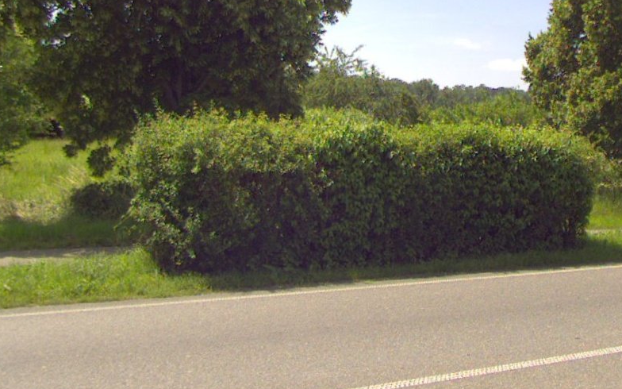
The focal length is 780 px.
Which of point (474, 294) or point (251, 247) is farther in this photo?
point (251, 247)

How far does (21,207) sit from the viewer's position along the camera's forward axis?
1603 cm

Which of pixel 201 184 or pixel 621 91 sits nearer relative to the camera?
pixel 201 184

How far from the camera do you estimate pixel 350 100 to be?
28960 mm

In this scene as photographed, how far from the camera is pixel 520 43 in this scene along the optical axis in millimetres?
28805

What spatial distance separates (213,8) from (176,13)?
91 cm

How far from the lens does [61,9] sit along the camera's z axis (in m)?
14.5

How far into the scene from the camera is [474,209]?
1225 centimetres

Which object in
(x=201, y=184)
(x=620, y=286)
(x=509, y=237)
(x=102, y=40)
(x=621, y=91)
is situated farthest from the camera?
(x=621, y=91)

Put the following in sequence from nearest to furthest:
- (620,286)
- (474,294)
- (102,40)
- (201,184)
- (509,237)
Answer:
(474,294) < (620,286) < (201,184) < (509,237) < (102,40)

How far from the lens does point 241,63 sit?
15540mm

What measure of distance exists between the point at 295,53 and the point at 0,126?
10300mm

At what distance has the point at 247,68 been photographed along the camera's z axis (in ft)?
58.6

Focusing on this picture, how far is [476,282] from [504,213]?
10.7 feet

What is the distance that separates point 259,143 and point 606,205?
1506cm

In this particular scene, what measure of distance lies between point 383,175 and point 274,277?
2.34 m

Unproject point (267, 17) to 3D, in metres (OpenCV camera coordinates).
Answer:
(-0.85, -3.37, 15.29)

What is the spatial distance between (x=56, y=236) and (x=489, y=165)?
6965 mm

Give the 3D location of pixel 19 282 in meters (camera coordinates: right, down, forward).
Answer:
(-3.06, 0.88, 8.32)

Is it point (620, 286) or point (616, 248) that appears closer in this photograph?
point (620, 286)

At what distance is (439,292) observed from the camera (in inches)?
330

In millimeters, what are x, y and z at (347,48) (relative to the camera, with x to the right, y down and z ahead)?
(1439, -5455, 30005)

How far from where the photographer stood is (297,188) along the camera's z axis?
1048 cm
